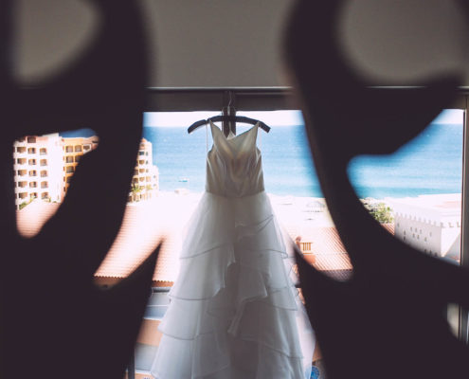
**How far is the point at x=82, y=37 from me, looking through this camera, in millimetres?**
2226 millimetres

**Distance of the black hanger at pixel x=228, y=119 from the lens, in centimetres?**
204.8 centimetres

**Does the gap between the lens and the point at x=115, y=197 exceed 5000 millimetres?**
No

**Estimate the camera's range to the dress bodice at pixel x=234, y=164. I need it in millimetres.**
1984 millimetres

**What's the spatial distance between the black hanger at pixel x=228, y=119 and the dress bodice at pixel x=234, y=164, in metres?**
0.251 metres

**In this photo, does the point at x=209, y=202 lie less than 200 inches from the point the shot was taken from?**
Yes

